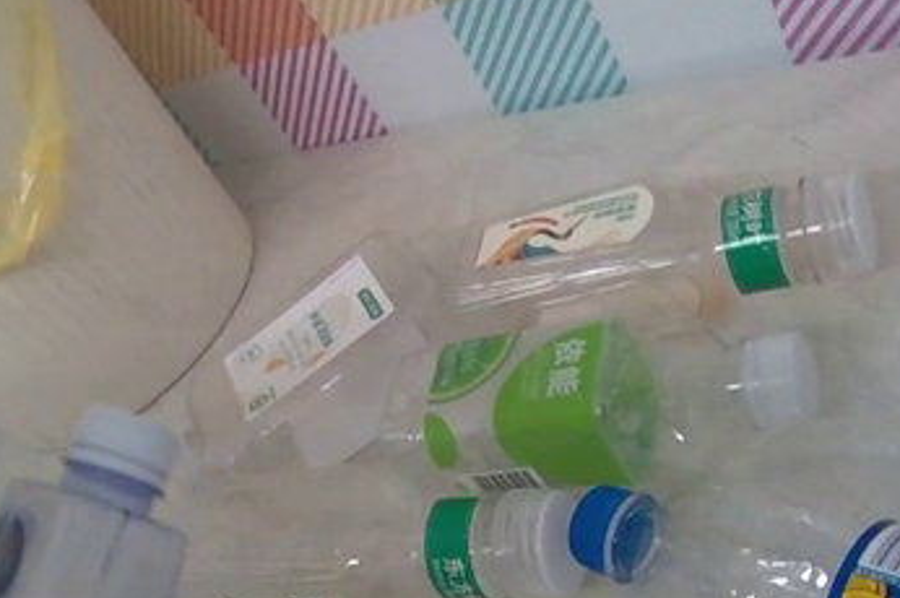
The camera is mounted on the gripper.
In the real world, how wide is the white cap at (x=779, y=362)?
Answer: 1.0 inches
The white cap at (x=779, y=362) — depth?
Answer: 13.5 inches
